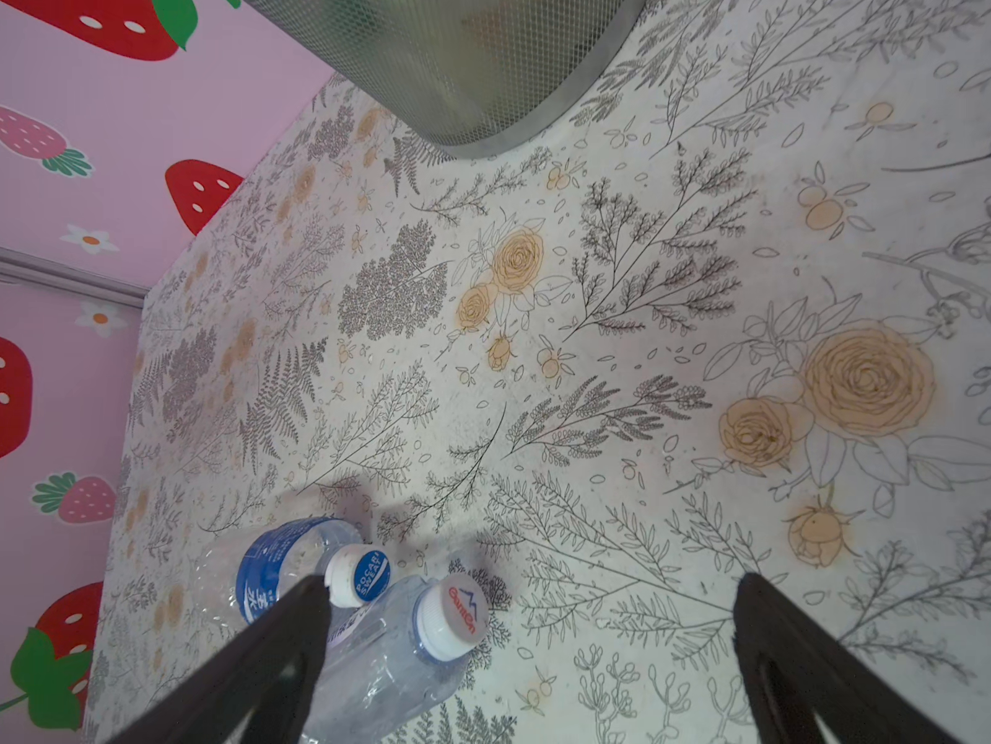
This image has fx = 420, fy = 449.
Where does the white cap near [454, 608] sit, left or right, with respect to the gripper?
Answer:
left
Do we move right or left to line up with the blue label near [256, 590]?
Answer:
left
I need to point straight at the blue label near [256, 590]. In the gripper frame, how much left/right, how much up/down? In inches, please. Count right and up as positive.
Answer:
-6.3, -5.0
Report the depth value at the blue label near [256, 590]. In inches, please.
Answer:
9.4
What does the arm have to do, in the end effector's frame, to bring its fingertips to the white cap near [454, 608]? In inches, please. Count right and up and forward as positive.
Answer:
-1.5, -3.7, 2.6
